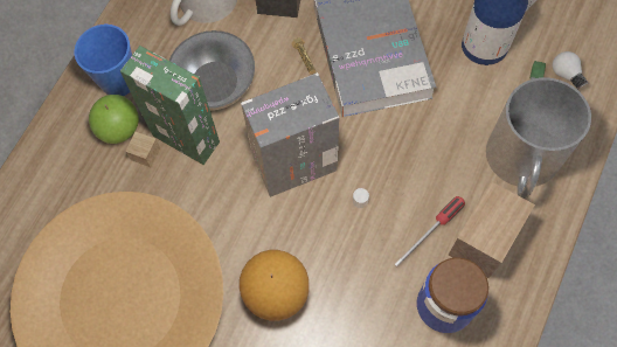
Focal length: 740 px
### How far off is pixel (x=127, y=104) from whoever took this picture in centimetres? No need to be exact. Use a full sentence.
The distance from the camera to pixel (x=127, y=104) is 96 centimetres.

### How far off is the bottle at (x=494, y=18) from whoever took this picture in centimetres? No need to be exact. Use a full sentence.
The distance from the camera to the bottle at (x=494, y=18) is 93 centimetres.

### How far off is the box at (x=292, y=133) from whoever took this picture in centimetres? No need to be exact. Use a full sentence.
The distance from the camera to the box at (x=292, y=133) is 82 centimetres.

